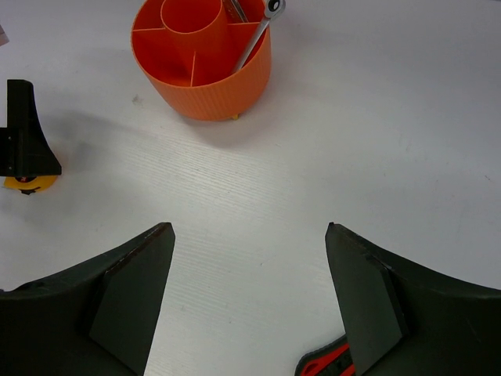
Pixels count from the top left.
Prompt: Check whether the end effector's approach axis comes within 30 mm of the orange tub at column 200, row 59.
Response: no

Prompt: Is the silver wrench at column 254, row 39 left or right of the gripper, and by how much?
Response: right by 5 mm

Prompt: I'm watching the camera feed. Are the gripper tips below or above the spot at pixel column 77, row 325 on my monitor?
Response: above

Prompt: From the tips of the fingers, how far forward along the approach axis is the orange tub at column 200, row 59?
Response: 228 mm

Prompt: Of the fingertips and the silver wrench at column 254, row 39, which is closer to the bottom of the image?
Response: the fingertips

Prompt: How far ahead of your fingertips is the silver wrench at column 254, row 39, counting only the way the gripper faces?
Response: 238 mm

